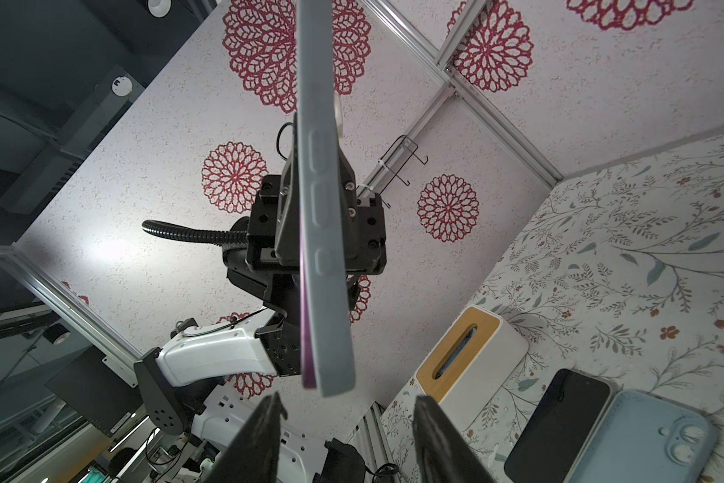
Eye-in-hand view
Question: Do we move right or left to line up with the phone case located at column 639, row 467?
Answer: Right

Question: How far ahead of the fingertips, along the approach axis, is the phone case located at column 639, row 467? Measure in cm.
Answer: 9.1 centimeters

